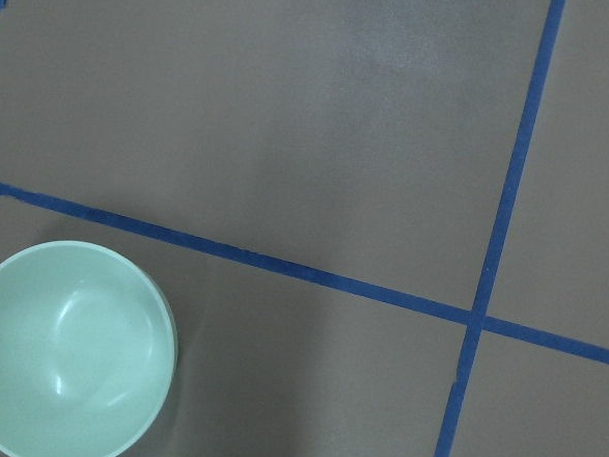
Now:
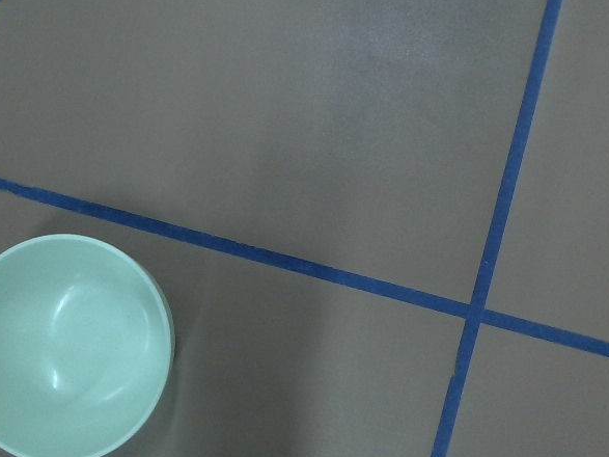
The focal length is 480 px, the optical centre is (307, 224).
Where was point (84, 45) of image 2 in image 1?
[88, 52]
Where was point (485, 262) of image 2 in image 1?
[486, 269]
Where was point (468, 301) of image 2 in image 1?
[469, 308]
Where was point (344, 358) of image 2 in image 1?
[346, 365]
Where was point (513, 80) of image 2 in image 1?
[514, 88]
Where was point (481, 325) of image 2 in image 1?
[483, 332]
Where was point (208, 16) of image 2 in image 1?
[211, 23]
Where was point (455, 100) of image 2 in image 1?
[457, 108]
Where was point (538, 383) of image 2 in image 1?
[539, 390]
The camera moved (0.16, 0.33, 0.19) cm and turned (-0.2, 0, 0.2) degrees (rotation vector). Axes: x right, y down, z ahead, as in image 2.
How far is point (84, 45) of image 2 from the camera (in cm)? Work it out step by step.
In image 1: (88, 52)
Lens distortion: small
Corrected for the turn = (88, 52) rotated by (0.2, 0, -0.2) degrees = (87, 51)
Disparity in y = 51 - 45 = 6 px, too small to triangulate
Estimated depth ≈ 35.1 cm
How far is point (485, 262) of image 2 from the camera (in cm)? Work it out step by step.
In image 1: (486, 269)
Lens distortion: small
Corrected for the turn = (486, 269) rotated by (0.2, 0, -0.2) degrees = (486, 267)
Disparity in y = 267 - 262 = 5 px, too small to triangulate
Estimated depth ≈ 32.9 cm
